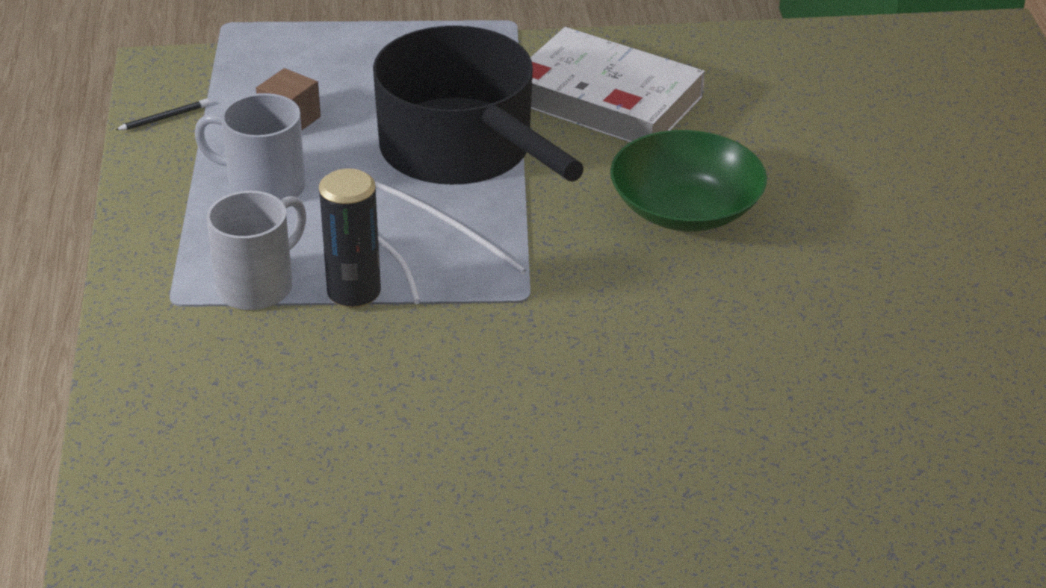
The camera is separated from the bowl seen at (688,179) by 2.0 meters.
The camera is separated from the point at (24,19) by 3.6 meters.
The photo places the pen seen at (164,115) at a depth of 2.0 meters.
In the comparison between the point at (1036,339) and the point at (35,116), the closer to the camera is the point at (1036,339).
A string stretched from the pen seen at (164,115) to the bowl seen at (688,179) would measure 0.6 meters.
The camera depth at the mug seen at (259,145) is 1.9 meters.
